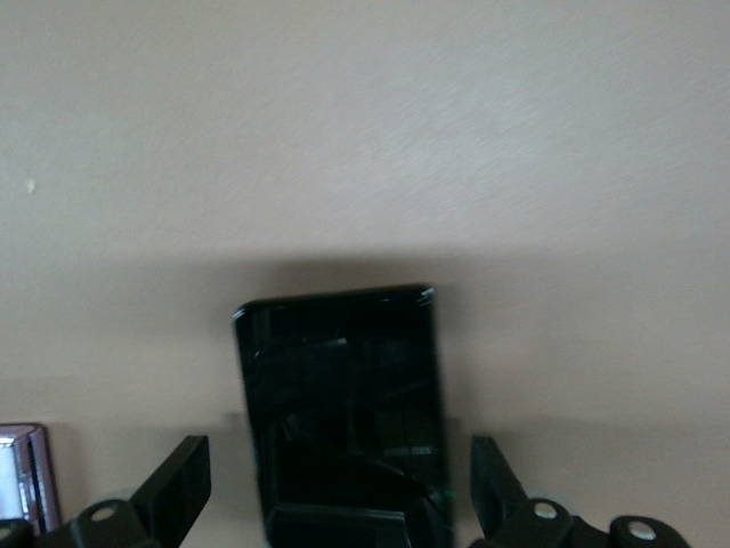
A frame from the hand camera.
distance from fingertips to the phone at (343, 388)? My estimate: 26 millimetres.
